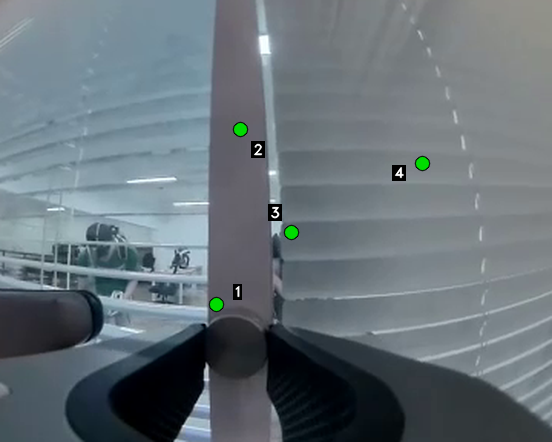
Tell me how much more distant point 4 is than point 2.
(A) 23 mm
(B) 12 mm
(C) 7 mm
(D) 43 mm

D

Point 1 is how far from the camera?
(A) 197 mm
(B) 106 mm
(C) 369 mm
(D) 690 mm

B

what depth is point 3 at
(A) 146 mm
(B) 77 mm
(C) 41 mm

A

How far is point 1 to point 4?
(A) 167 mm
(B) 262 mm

A

